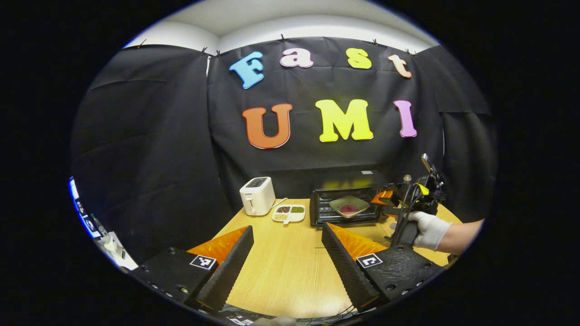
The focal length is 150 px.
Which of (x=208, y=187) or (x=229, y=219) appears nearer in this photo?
(x=208, y=187)

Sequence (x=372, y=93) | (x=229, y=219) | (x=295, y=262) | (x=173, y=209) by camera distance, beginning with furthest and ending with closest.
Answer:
(x=229, y=219), (x=372, y=93), (x=173, y=209), (x=295, y=262)

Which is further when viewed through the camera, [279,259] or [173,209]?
[173,209]

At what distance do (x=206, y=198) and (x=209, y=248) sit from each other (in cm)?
79.9

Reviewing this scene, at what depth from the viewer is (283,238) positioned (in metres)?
0.467

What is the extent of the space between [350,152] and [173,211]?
1.030 m

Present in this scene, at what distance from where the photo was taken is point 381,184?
0.425 metres

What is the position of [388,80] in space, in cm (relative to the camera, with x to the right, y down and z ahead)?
(66.6, -64.9, 61.4)

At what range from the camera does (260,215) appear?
625 mm

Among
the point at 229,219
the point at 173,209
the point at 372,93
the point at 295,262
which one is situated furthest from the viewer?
the point at 229,219

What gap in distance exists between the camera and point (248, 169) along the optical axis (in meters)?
0.844

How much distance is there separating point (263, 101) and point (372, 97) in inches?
26.50

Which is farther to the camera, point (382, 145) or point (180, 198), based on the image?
point (382, 145)

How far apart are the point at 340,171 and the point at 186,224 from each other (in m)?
0.937

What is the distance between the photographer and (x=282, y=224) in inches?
21.74

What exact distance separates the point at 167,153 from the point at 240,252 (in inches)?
28.01

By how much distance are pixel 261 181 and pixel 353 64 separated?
1015mm

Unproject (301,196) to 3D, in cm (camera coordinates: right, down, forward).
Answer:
(7.9, 20.2, 84.1)

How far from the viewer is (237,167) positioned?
0.864 m

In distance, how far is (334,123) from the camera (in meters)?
0.758

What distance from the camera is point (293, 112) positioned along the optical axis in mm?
777

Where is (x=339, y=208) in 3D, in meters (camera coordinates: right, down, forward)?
(0.203, 0.192, 0.528)

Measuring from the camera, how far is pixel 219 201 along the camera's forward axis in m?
0.834
